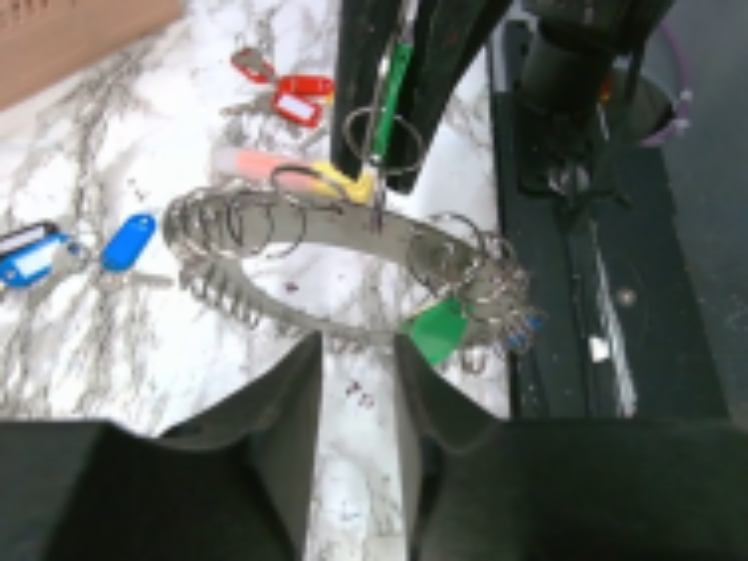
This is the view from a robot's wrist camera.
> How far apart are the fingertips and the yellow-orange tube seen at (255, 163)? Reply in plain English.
The separation between the fingertips and the yellow-orange tube seen at (255, 163) measures 9.1 inches.
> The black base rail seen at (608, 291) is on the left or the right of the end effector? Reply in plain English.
In this image, the black base rail seen at (608, 291) sits on the gripper's right.
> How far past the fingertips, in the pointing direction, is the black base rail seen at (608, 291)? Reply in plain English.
For the fingertips to be even with the black base rail seen at (608, 291), the arm must advance 4.3 inches.
